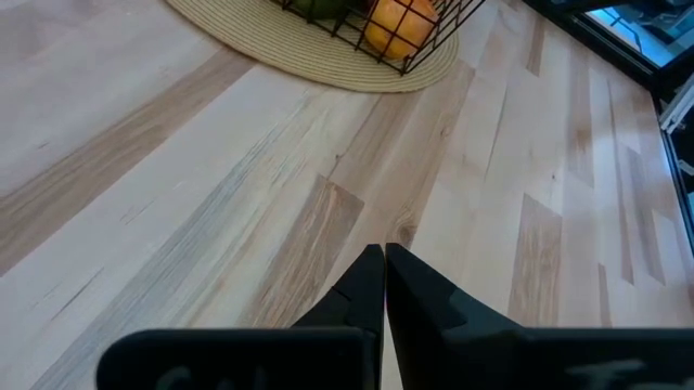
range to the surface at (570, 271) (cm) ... 30.7
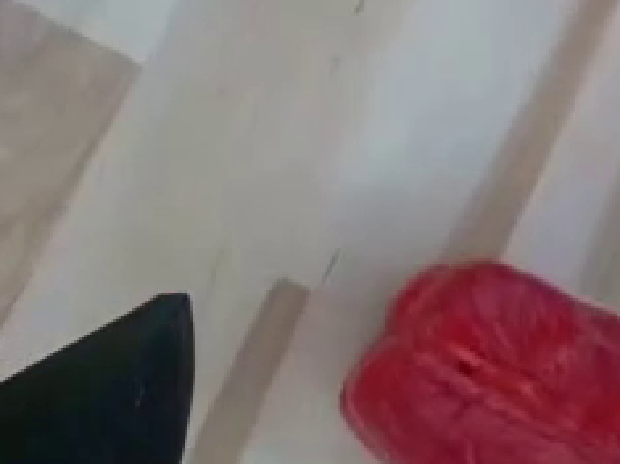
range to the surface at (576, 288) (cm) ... 19.4
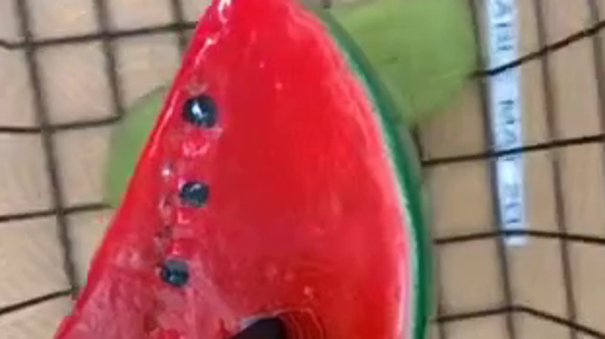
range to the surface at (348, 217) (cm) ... 10.0
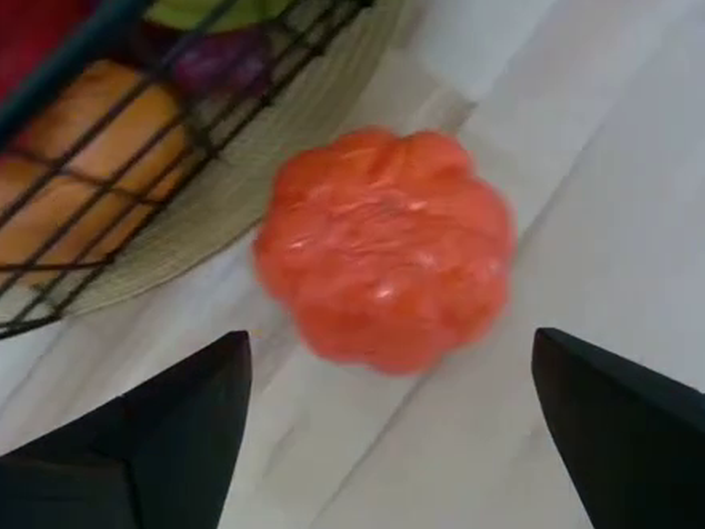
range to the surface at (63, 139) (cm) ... 15.0
